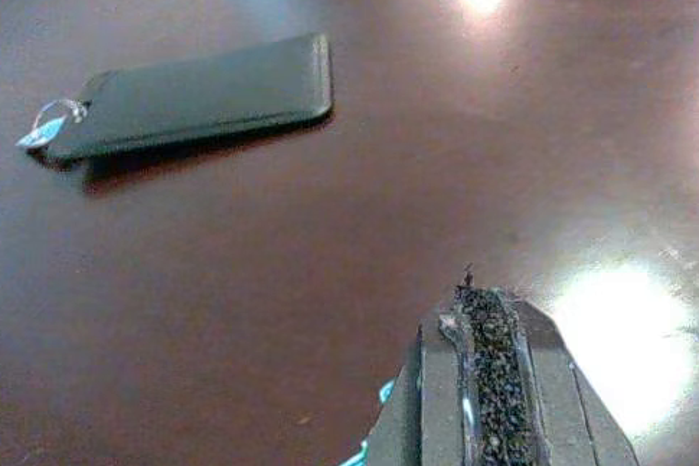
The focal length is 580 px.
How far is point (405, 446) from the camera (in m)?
0.072
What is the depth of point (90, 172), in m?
0.226
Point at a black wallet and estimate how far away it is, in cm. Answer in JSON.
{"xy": [264, 87], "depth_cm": 23.2}
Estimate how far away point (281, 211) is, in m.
0.188
